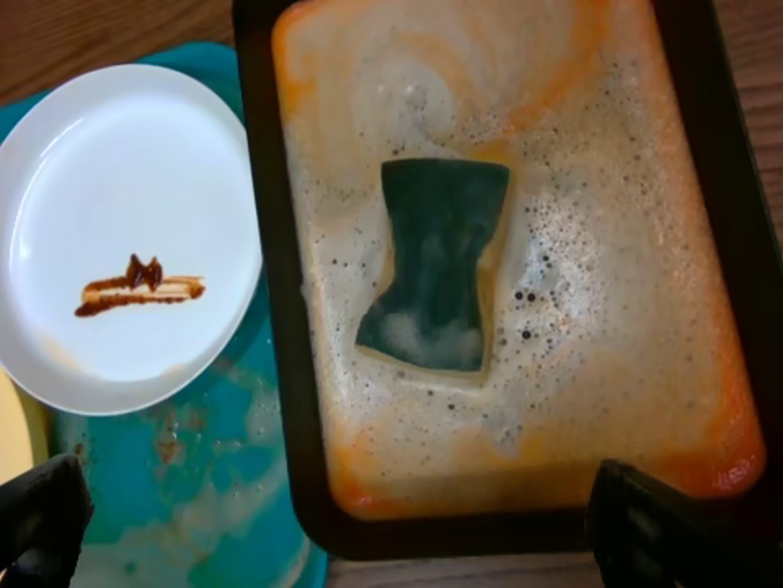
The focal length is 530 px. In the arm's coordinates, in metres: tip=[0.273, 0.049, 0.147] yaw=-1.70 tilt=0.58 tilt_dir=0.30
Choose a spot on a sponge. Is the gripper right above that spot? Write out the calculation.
Sponge: at (433, 263)
Where the gripper would land: (422, 401)
Offset right in the picture ≈ 0.007 m
Offset up in the picture ≈ 0.058 m
Picture right, in the arm's axes = (cos(yaw), sin(yaw)) = (cos(-1.70), sin(-1.70)) = (-0.129, -0.992)
Picture up, in the arm's axes = (-sin(yaw), cos(yaw)) = (0.992, -0.129)
Move = offset right · picture right + offset up · picture up = 0.007 · (-0.129, -0.992) + 0.058 · (0.992, -0.129) = (0.057, -0.014) m
New position = tip + move = (0.273, 0.049) + (0.057, -0.014) = (0.330, 0.035) m
Distance to move = √(0.057² + (-0.014)²) = 0.059 m
Lined up (within 0.02 m)? 0.059 ≥ 0.02, so no
